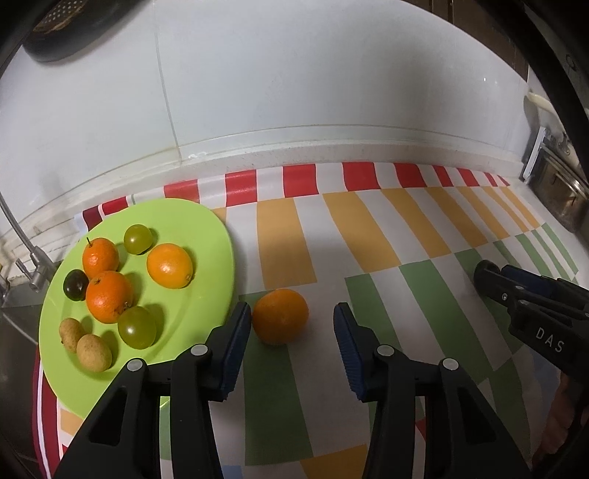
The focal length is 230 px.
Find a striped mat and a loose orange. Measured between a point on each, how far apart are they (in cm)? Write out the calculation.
Striped mat: pixel (368, 228), depth ≈ 19.7 cm
Loose orange: pixel (281, 315), depth ≈ 11.7 cm
Gap across the image ≈ 9.3 cm
Depth gap = 19.7 - 11.7 = 8.0 cm
Straight-line distance = √(gap across the image² + depth gap²) = √(9.3² + 8.0²) = 12.3 cm
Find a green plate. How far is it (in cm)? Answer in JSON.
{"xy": [206, 235], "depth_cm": 17.1}
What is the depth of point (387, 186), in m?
0.247
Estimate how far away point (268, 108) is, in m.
0.203
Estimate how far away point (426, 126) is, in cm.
24.2
